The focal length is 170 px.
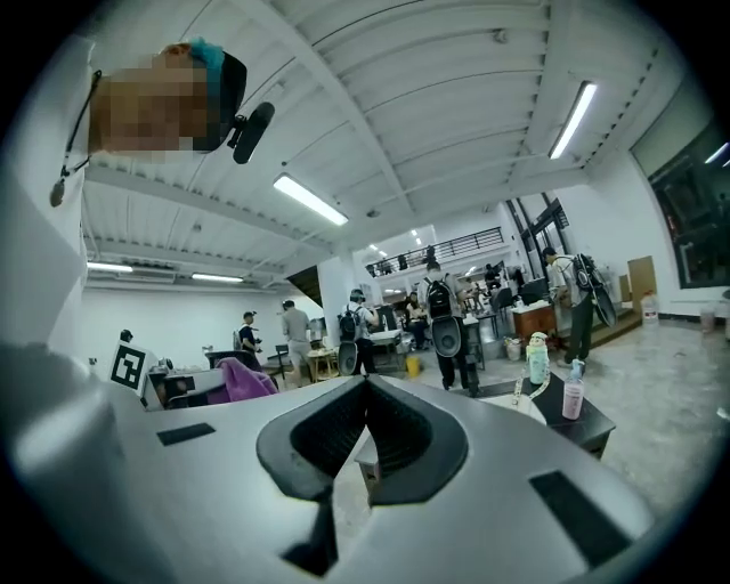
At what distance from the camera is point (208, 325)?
3.332 m

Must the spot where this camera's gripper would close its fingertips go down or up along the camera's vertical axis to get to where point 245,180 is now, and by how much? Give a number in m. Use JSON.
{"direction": "up", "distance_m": 1.301}

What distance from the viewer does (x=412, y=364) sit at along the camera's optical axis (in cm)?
273.9

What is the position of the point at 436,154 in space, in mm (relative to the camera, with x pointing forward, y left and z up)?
(1710, -855, 1680)

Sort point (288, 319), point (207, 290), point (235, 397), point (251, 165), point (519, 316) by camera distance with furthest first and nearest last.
point (207, 290)
point (288, 319)
point (519, 316)
point (251, 165)
point (235, 397)

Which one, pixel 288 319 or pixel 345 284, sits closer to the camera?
pixel 288 319

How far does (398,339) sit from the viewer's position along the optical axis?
9.970ft

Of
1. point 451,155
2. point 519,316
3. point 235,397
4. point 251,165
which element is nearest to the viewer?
point 235,397

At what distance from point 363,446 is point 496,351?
2.927 m

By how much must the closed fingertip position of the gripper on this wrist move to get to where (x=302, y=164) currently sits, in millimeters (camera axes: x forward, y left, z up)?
(1465, 687, 1430)

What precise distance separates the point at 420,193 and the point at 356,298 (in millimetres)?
1947

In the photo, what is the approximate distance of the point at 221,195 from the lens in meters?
1.581

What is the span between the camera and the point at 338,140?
1.376m

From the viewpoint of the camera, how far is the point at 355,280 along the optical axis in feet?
11.665

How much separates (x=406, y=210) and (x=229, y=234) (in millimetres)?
2999

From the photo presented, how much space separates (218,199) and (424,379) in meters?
3.846

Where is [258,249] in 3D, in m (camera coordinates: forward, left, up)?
(3.137, 2.207, 0.856)

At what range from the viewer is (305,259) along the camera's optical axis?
407.7 centimetres

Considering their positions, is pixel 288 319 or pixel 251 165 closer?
pixel 251 165

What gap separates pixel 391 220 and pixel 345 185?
134.0cm

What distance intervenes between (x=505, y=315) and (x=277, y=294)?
19.192ft

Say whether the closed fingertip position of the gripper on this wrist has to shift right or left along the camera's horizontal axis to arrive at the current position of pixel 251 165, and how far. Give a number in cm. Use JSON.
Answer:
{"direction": "left", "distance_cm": 118.9}

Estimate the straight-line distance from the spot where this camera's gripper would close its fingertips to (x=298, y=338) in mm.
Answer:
3040

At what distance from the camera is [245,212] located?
6.584 ft

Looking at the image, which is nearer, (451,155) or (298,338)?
(451,155)

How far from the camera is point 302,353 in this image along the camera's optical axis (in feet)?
9.295

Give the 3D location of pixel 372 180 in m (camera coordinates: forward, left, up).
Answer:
(2.069, -0.077, 1.470)
